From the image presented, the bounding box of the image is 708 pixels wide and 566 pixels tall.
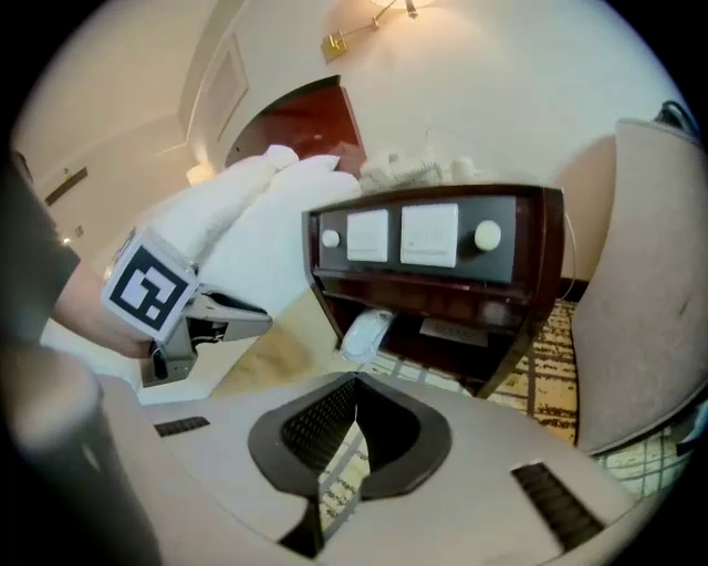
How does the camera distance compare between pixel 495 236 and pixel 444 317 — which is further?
pixel 444 317

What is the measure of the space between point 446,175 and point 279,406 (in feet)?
1.216

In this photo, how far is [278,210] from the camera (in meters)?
0.382

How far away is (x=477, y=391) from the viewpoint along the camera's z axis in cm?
34.9

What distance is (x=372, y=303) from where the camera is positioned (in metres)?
0.366

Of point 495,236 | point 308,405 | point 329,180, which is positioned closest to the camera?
point 308,405

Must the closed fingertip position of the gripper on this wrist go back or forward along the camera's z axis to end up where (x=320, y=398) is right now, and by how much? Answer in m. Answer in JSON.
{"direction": "back", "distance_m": 0.034}

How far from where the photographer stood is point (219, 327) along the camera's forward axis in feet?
0.477

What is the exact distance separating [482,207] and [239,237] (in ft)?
1.470

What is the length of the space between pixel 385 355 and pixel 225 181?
710 mm

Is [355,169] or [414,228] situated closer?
[414,228]

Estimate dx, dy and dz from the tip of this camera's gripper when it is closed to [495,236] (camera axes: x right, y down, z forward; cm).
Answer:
(18.3, -11.7, 6.3)

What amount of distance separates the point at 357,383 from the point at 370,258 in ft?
0.797

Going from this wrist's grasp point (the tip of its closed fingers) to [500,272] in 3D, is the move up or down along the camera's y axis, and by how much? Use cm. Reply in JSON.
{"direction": "up", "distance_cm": 7.3}

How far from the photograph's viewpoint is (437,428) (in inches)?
1.83

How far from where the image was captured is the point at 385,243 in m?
0.287

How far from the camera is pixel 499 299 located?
19.6 cm

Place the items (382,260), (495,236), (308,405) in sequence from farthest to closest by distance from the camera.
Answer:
(382,260) → (495,236) → (308,405)

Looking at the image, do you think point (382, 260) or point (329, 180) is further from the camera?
point (329, 180)

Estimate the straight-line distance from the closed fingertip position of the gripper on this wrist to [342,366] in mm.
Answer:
537

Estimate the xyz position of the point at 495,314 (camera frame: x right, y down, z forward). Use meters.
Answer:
(0.216, 0.043, 0.212)

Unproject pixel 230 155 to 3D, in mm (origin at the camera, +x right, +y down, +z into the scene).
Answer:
(-1067, -1127, 1012)

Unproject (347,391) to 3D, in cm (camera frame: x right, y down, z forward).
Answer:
(-0.4, 6.5, 9.3)

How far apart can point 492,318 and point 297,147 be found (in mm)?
1078

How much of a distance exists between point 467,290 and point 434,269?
0.060 meters

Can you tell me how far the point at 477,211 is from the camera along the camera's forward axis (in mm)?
193

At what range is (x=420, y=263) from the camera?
0.256 metres
